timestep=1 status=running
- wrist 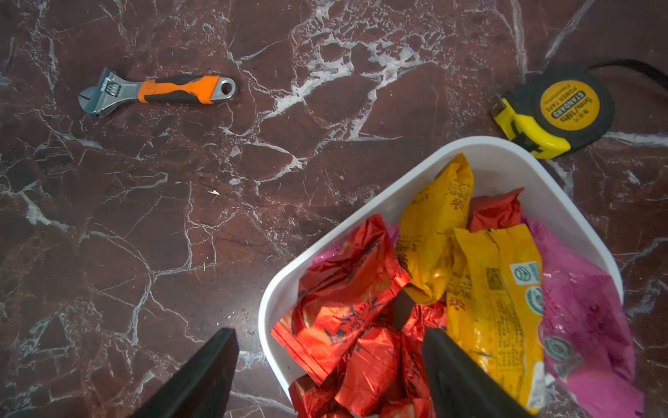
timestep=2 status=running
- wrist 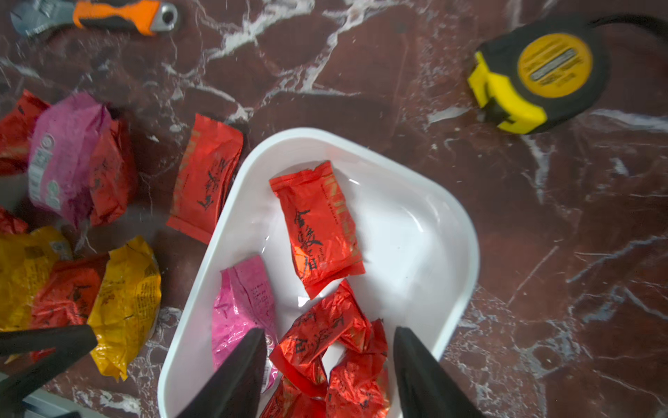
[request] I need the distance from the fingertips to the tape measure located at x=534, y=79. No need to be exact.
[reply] 201 mm
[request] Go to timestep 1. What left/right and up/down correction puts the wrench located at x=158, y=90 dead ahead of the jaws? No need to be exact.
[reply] left 197 mm; up 78 mm
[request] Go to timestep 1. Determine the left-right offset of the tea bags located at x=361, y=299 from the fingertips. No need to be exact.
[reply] right 24 mm
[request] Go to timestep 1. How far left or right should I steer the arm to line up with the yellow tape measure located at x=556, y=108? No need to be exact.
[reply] right 189 mm
